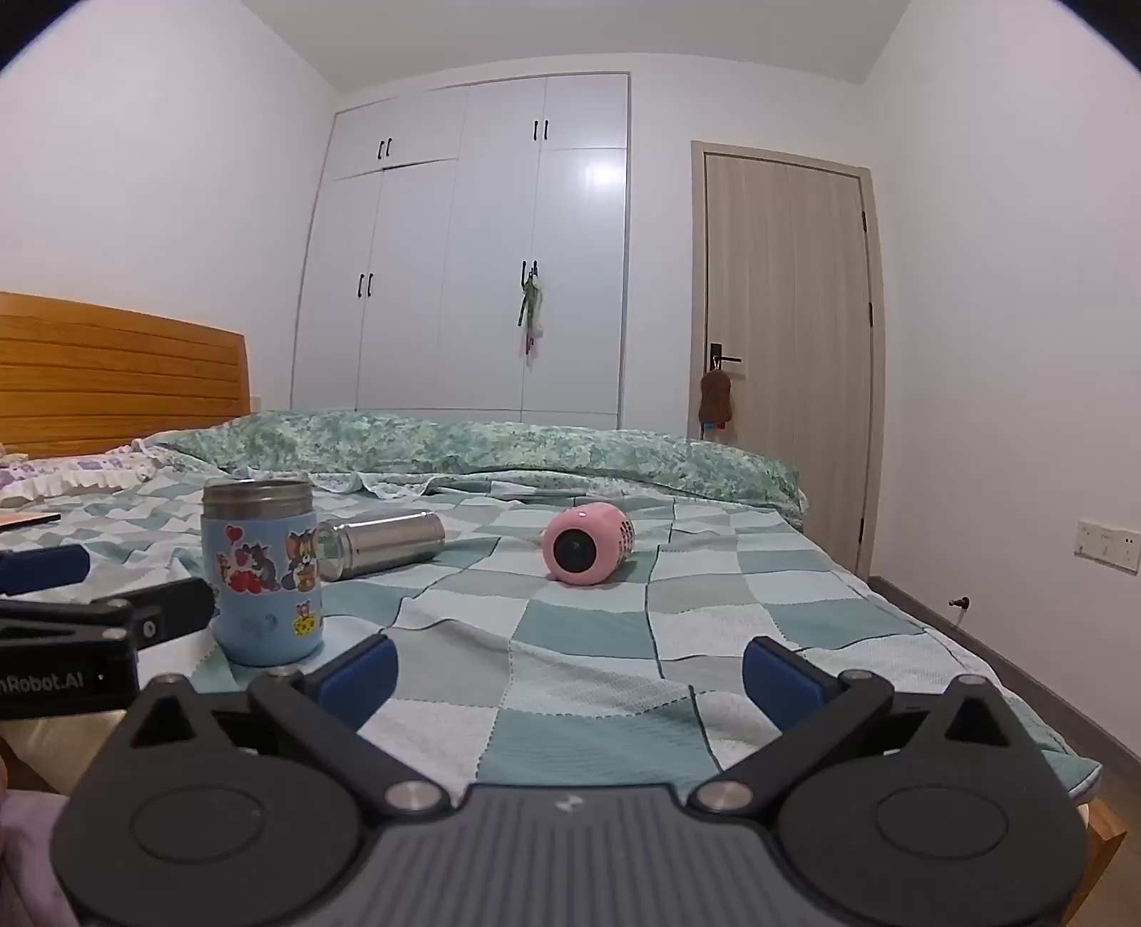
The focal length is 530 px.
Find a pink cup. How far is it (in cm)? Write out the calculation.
Location: (588, 542)
Opposite edges: (559, 514), (614, 570)
Size in pixels = √((614 − 559)² + (570 − 514)²) = 78 px
True size ≈ 8.0 cm
Distance = focal length × true size / size in pixels = 530 × 8.0 / 78 = 54.4 cm
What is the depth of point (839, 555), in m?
2.240
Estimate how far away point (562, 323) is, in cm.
226.3
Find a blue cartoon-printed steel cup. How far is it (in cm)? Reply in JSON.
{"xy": [259, 526], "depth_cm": 27.3}
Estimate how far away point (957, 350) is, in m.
1.515
